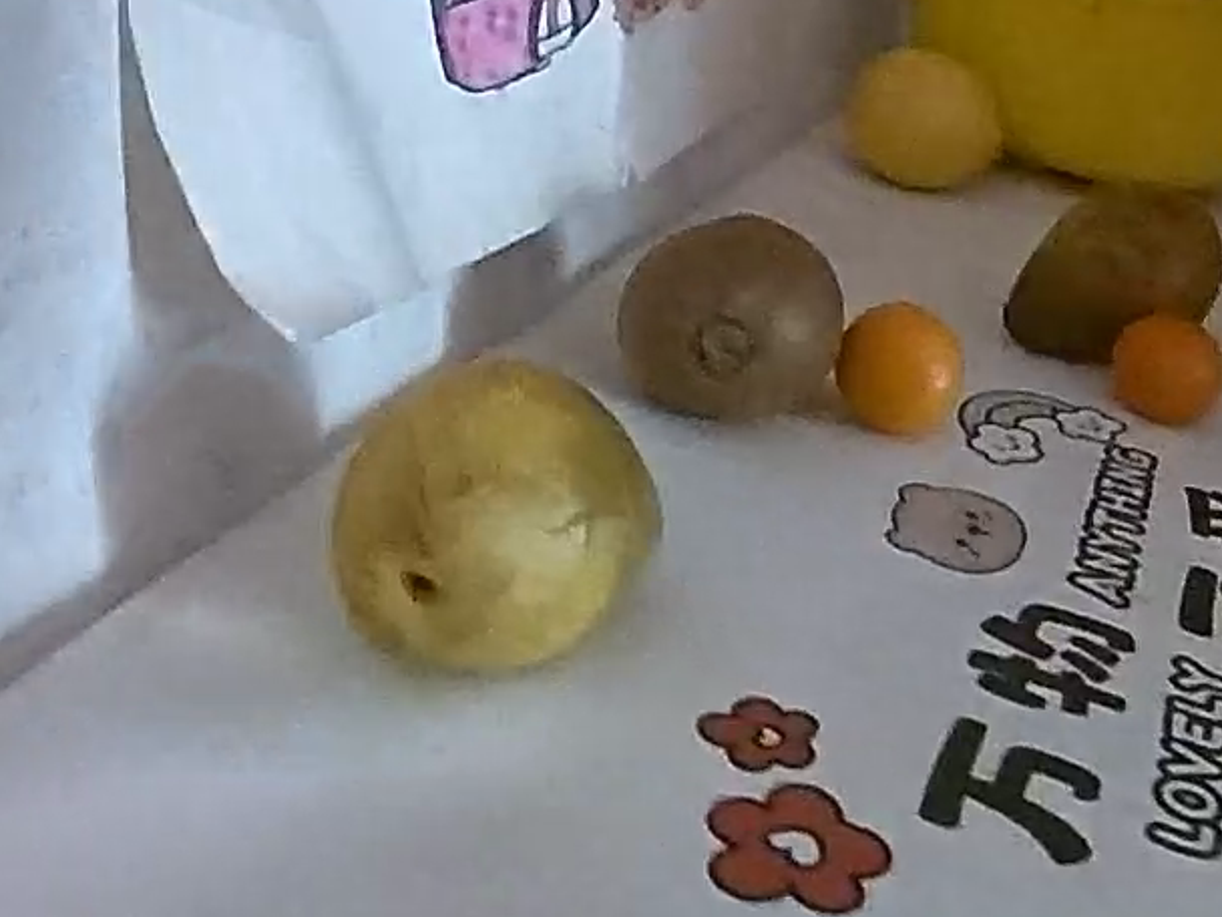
Q1. Planning a pinch grasp: is the small round olive-brown fruit at 730,322 narrower than the 2.8 cm finger gap? Yes or no?
A1. no

Q2. Tell me how far into the scene the small round olive-brown fruit at 730,322 sits, measured from the camera. Measure in centimeters. A rough figure will do.
A2. approx. 35 cm

